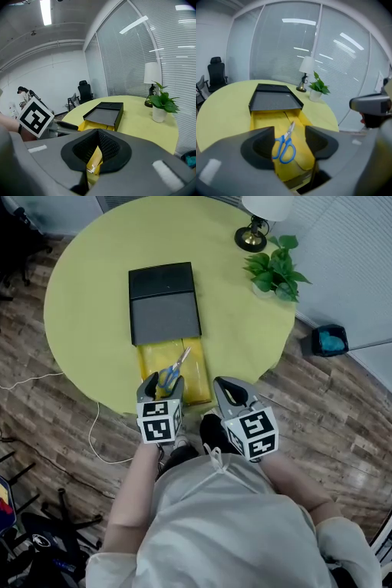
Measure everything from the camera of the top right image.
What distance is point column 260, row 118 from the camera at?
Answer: ~19.8 cm
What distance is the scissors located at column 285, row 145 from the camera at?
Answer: ~13.6 cm
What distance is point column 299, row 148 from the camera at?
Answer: ~14.0 cm
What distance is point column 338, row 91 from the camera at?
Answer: ~87.2 cm
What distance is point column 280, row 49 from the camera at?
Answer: ~71.8 cm
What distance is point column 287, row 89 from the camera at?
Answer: ~36.0 cm
